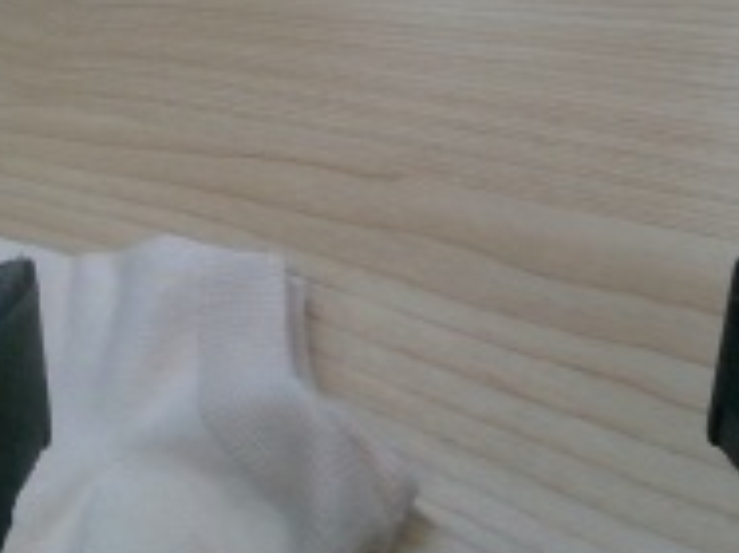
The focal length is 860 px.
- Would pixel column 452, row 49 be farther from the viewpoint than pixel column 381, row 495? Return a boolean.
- True
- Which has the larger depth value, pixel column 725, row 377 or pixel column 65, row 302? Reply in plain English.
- Pixel column 65, row 302, by depth.
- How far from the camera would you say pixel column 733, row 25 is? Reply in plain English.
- About 8.5 inches from the camera.
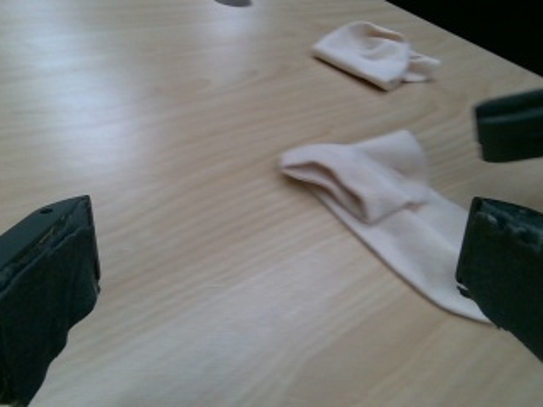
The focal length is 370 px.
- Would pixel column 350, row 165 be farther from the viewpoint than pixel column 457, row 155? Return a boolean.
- False
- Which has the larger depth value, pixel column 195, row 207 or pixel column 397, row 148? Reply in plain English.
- Pixel column 397, row 148, by depth.
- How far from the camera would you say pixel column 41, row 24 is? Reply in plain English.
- About 11.9 inches from the camera.
